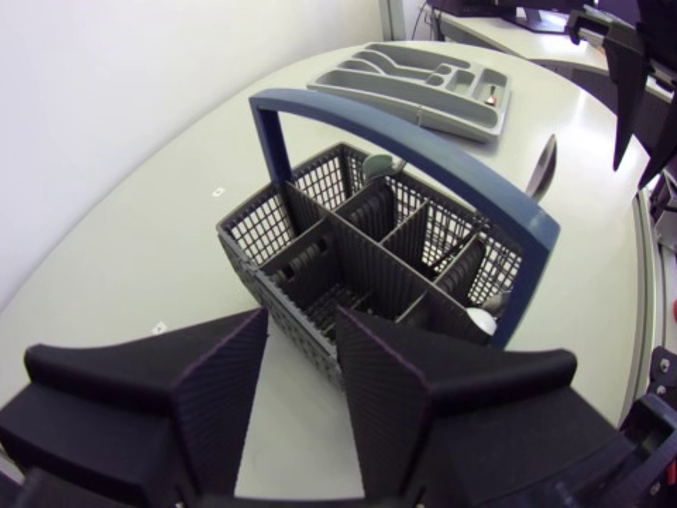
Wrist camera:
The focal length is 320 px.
ok so the surface at (271,74) and the surface at (268,134), which one is further away from the camera in this shot
=> The surface at (271,74).
Give the depth of the surface at (316,323) relative to the camera.
=> Roughly 294 mm.
If I'm looking through this camera, how far away is the surface at (285,360)?
=> Roughly 299 mm.
what depth is the surface at (89,143) at
=> Roughly 456 mm.
how far away is the surface at (244,37) from the camera in this shot
=> Roughly 653 mm.
